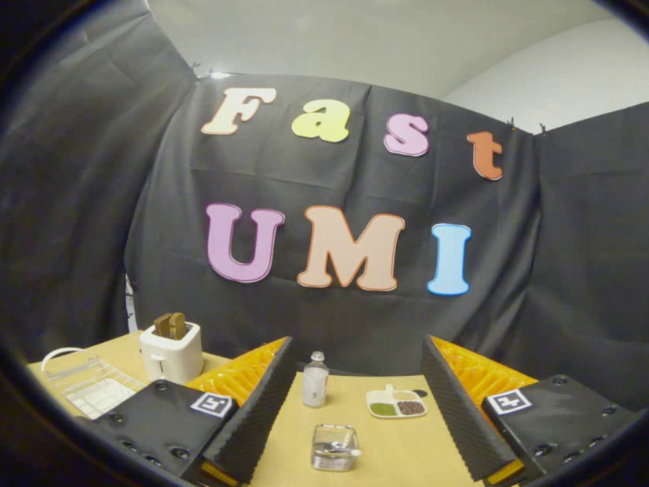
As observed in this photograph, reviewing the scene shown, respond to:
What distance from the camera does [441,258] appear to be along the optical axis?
2.932 feet

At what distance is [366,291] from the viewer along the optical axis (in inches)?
34.37

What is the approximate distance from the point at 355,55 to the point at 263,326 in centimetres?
283.9

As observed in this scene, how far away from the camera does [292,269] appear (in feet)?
2.92

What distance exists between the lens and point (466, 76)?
76.30 inches

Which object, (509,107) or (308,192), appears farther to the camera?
(509,107)

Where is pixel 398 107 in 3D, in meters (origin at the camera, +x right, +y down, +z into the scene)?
(0.337, -0.764, 1.049)

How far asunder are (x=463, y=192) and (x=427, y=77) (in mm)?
2298

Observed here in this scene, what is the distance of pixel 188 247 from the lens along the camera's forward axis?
2.954 ft

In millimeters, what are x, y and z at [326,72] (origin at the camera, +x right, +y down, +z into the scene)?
(-68, -2196, 2276)

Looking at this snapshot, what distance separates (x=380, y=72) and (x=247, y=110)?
209.4 centimetres

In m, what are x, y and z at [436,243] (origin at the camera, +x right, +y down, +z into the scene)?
(0.424, 0.003, 0.912)

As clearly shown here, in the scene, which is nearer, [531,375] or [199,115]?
[531,375]

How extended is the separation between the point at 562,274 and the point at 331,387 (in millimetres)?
1039

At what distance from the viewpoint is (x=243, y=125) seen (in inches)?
39.76

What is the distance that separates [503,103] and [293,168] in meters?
1.95

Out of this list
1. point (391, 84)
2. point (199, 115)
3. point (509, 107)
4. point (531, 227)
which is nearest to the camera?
point (531, 227)

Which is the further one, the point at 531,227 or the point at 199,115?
the point at 199,115

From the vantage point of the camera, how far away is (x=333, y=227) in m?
0.92

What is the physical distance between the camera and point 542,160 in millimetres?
933

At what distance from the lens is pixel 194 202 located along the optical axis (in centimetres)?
93.1

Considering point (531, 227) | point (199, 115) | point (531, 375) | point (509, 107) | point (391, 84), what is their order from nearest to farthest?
point (531, 375)
point (531, 227)
point (199, 115)
point (509, 107)
point (391, 84)

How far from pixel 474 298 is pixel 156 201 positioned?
1390 mm
